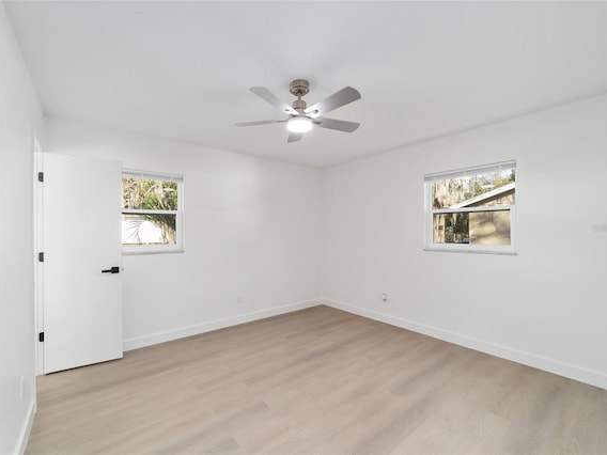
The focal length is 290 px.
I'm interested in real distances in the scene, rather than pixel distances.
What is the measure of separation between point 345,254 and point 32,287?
12.7 feet

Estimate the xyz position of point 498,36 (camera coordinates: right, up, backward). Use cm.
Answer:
(115, 113, -179)

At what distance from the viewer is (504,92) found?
2.49 metres

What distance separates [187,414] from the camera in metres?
2.06

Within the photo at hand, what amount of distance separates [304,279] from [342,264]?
699 mm

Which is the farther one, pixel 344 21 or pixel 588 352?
pixel 588 352

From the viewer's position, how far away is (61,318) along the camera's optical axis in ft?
8.45

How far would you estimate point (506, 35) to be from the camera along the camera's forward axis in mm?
1786

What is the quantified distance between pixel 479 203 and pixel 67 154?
4.46m

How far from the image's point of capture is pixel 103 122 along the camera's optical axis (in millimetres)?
2912

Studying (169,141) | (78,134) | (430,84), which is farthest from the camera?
(169,141)

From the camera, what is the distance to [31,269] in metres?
1.91

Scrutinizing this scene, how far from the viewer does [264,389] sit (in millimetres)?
2426

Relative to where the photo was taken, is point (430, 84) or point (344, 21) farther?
point (430, 84)

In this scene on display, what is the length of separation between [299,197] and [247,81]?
2.82 meters

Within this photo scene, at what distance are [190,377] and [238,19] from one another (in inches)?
109

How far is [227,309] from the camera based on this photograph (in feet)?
13.1

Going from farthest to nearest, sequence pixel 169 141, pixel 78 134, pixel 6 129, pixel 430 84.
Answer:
pixel 169 141 > pixel 78 134 > pixel 430 84 > pixel 6 129

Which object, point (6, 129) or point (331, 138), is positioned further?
point (331, 138)

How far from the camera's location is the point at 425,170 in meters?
3.77

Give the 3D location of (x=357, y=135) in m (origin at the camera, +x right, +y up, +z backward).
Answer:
(0.62, 1.09, -3.47)

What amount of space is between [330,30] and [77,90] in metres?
2.06

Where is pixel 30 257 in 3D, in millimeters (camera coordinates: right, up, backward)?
(-1860, -208, -1878)
